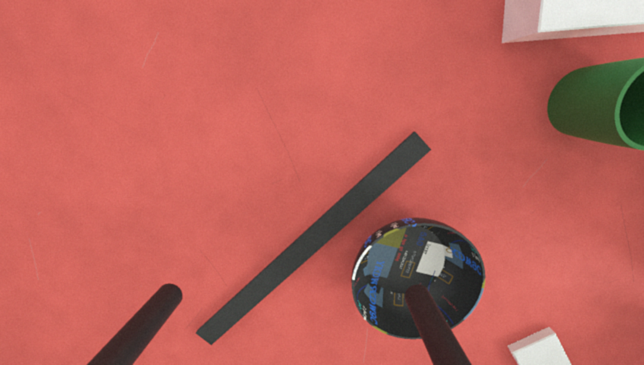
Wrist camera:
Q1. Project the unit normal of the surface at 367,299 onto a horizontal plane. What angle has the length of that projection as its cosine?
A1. Around 24°

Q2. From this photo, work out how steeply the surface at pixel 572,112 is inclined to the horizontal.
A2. Around 88°

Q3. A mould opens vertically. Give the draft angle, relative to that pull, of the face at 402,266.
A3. Around 90°

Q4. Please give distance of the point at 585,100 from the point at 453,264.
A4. Around 12.3 cm

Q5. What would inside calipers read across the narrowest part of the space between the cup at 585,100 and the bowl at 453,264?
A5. Around 8.8 cm

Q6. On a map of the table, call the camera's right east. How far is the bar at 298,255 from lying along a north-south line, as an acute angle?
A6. Around 44°

